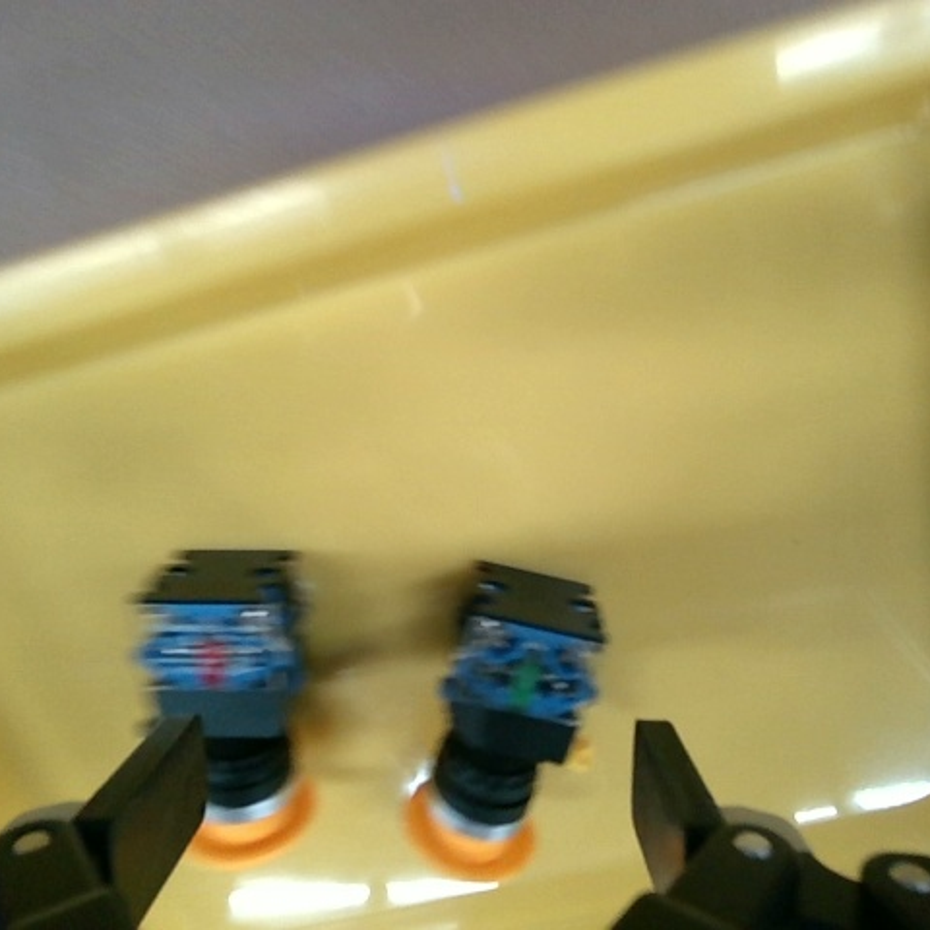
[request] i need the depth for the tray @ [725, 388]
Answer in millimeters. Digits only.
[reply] 184
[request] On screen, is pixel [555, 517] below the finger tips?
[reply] no
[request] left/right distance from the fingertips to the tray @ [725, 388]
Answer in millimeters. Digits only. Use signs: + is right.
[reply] 72
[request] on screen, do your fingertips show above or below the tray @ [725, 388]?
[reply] below
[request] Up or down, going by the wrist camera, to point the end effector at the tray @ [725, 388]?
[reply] up
